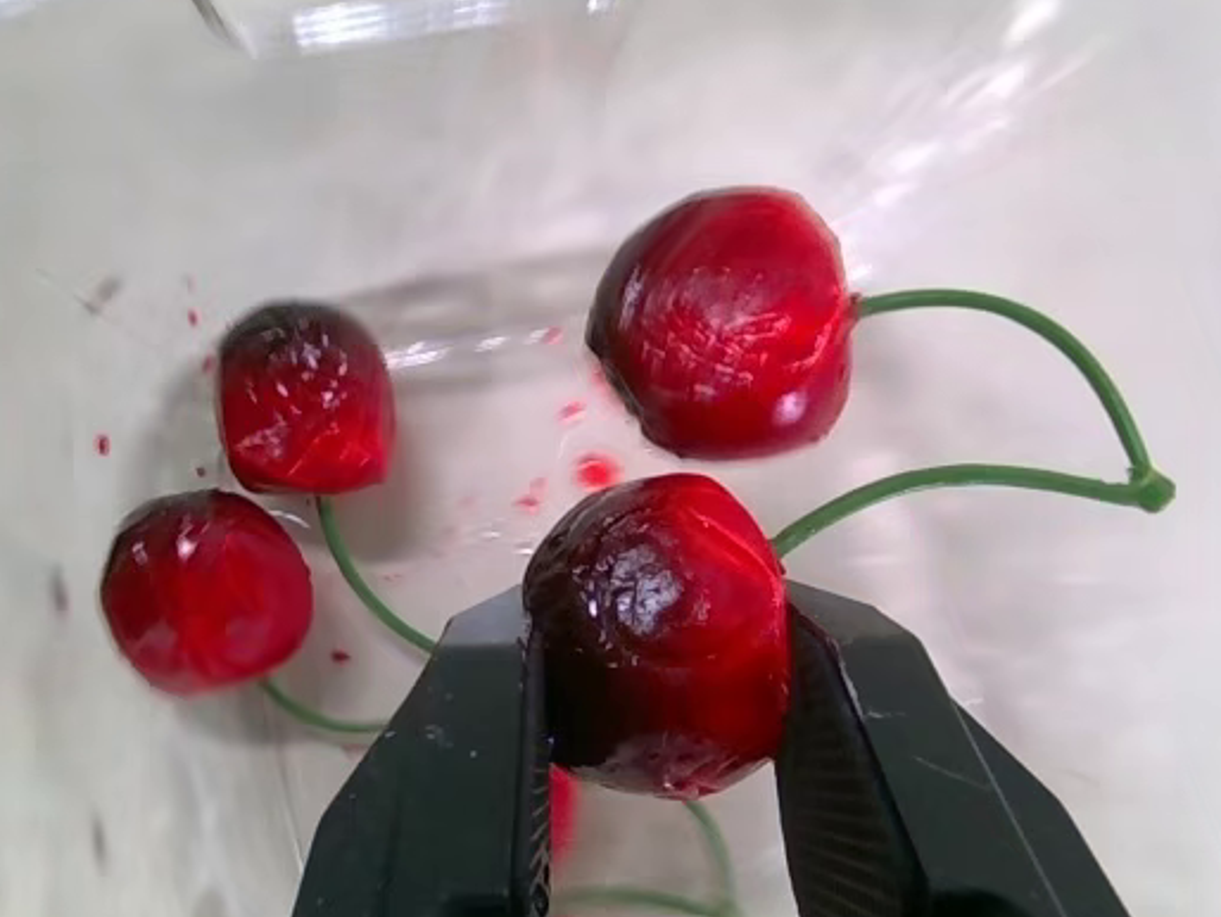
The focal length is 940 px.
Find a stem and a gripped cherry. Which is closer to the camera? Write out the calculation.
Stem: pixel (374, 604), depth ~ 15.9 cm
Gripped cherry: pixel (205, 592), depth ~ 13.3 cm
Comparison: 13.3 < 15.9
Closer to the camera: gripped cherry
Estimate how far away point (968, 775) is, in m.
0.066
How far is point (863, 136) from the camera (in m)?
0.168
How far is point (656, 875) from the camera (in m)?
0.155
